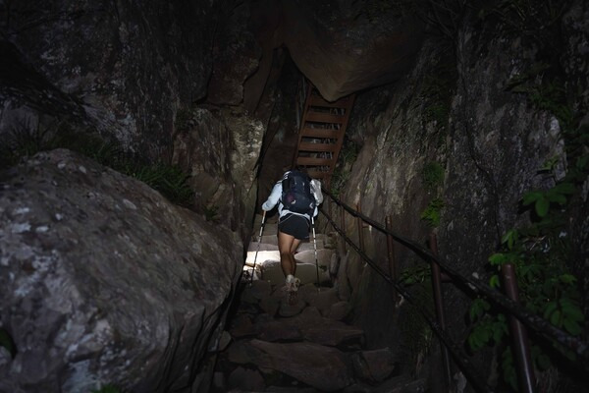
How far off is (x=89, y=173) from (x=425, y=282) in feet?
12.4

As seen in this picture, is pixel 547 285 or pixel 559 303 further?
pixel 547 285

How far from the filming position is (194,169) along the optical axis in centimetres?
571

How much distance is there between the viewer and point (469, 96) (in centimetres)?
431

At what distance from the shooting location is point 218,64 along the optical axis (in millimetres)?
8297

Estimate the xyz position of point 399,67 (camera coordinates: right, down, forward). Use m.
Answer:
(2.26, -2.79, 7.25)

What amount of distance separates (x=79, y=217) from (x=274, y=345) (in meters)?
2.85

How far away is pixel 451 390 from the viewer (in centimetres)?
319

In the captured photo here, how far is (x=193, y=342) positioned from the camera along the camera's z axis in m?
2.87

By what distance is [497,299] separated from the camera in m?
1.89

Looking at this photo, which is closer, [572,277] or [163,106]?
[572,277]

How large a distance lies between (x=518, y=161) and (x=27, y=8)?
19.4 feet

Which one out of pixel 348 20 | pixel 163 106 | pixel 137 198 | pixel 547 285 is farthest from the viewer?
pixel 348 20

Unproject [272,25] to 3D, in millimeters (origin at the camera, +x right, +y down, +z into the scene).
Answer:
(-565, -4385, 8586)

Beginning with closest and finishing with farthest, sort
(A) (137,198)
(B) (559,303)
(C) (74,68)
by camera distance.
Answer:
(B) (559,303) < (A) (137,198) < (C) (74,68)

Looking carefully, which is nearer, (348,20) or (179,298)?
(179,298)

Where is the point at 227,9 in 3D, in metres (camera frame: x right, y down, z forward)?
(-1.66, -4.62, 8.29)

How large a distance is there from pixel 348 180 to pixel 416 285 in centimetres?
480

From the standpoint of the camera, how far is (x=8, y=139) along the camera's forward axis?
2.99 meters

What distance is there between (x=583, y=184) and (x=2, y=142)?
4.72 m

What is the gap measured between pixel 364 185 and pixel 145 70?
4.75 m

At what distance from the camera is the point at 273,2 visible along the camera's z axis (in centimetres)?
828

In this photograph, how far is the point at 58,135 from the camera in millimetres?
3385
